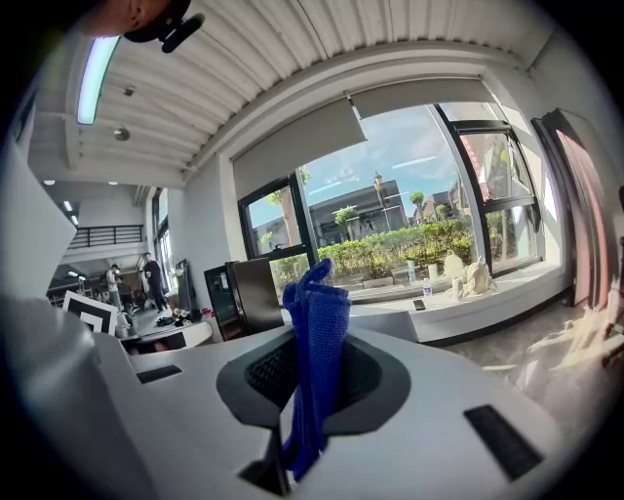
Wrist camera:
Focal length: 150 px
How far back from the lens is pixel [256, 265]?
approximately 1.10 m
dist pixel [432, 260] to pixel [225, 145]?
approximately 2.87 m
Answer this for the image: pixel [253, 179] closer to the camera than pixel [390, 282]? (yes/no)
no
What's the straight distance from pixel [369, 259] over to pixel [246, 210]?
approximately 1.72 m
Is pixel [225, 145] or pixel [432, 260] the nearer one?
pixel [432, 260]
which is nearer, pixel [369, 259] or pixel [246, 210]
pixel [369, 259]
